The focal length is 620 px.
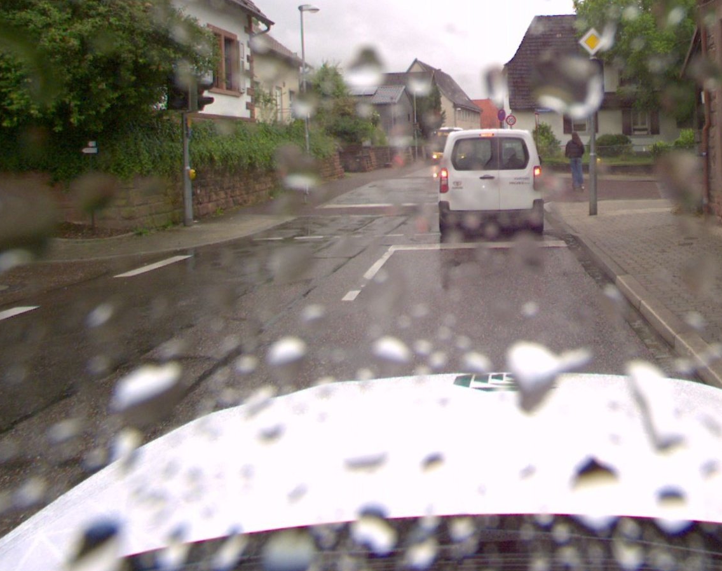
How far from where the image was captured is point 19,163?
1240 cm

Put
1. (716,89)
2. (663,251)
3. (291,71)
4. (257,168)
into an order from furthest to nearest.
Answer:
(291,71), (257,168), (716,89), (663,251)

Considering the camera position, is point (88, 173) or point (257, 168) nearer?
point (88, 173)

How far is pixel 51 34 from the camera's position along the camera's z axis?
1027cm

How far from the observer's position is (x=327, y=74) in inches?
1716

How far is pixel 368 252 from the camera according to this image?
9196 mm

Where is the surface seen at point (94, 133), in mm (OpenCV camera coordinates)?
(-4696, -2787, 12131)

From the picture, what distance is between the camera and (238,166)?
16.9 metres

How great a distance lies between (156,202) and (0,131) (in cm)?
279

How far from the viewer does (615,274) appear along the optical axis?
6468mm

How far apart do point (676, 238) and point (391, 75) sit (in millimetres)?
63179

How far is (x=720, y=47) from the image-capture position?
791 cm

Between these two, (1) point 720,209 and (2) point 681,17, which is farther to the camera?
(2) point 681,17

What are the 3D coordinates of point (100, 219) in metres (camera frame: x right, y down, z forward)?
(-4.60, -1.31, 12.58)

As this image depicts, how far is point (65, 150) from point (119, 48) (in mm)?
2653

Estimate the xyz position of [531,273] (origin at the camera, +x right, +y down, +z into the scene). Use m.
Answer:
(2.75, -0.15, 9.80)

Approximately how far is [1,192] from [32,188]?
0.58 metres

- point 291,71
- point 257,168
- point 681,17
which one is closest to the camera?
point 257,168

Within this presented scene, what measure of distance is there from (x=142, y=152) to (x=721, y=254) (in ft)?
33.2

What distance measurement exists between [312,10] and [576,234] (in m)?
15.5

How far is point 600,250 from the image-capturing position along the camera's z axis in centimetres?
767

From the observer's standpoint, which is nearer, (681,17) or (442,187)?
(442,187)

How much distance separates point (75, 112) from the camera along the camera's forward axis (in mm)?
10605
